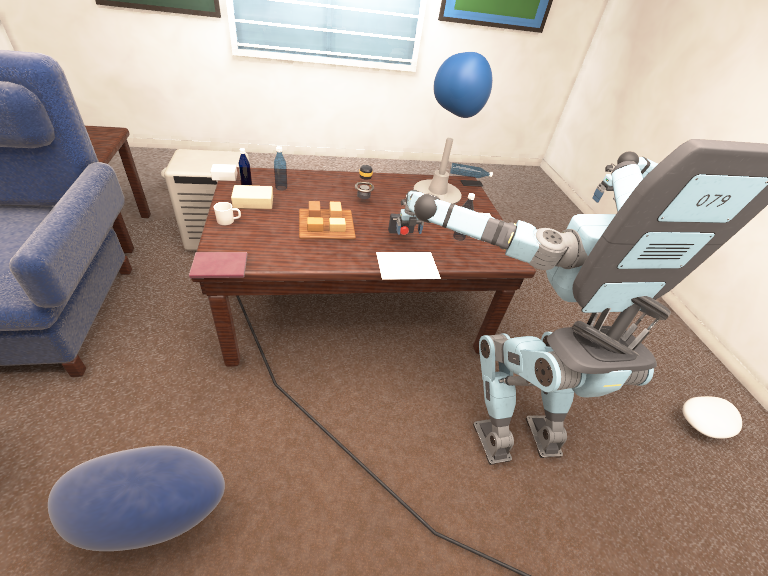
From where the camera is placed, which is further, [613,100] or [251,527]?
[613,100]

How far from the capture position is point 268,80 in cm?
369.1

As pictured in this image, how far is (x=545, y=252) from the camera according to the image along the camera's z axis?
1283 mm

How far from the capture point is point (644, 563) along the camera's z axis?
173.4cm

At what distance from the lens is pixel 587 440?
7.022 ft

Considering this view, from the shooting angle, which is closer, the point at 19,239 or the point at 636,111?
the point at 19,239

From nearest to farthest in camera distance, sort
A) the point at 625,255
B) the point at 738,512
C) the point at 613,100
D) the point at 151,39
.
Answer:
the point at 625,255, the point at 738,512, the point at 151,39, the point at 613,100

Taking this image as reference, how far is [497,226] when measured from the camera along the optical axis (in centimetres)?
132.2

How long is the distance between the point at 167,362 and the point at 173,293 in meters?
0.556

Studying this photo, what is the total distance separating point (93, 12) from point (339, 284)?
3.284 m

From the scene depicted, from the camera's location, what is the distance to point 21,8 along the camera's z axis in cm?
308.8

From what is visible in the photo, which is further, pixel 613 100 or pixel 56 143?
pixel 613 100

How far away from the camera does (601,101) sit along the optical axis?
3769 mm

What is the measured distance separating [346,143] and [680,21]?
2933mm

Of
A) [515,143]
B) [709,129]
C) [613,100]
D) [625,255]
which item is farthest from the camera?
[515,143]

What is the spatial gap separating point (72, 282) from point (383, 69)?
3.187 m

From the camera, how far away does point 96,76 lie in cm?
346.6

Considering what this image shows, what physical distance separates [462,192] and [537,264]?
50.97 inches

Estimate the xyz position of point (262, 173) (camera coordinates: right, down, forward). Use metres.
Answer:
(-0.729, -0.687, 2.382)

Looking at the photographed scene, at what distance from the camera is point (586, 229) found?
4.221 feet

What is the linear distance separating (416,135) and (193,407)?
3446mm

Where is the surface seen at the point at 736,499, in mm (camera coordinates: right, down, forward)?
(1775, 1065, 1998)

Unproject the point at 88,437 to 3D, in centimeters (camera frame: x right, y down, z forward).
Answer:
(-137.0, 69.3, 184.0)
